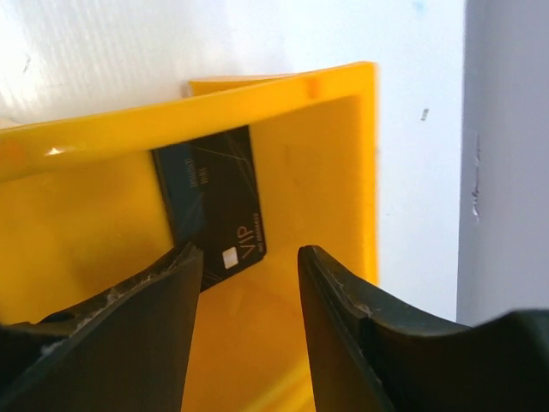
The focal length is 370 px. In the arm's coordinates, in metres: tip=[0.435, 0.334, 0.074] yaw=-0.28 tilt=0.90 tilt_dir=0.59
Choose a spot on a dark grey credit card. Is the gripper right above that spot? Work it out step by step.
Dark grey credit card: pixel (206, 172)
Spot straight below the gripper: (189, 222)
Error right in the image: about 0.010 m
Error up in the image: about 0.025 m
Image right, in the arm's axes = (cos(yaw), sin(yaw)) = (cos(-0.28), sin(-0.28)) = (0.961, -0.276)
Image up, in the arm's axes = (-sin(yaw), cos(yaw)) = (0.276, 0.961)
Move = error right * image right + error up * image up = 0.010 * (0.961, -0.276) + 0.025 * (0.276, 0.961) = (0.017, 0.021) m
Target = tip + move = (0.435, 0.334) + (0.017, 0.021) = (0.452, 0.355) m
Length of the move = sqrt(0.017^2 + 0.021^2) = 0.027 m
Lined up (within 0.02 m)? 0.027 >= 0.02, so no
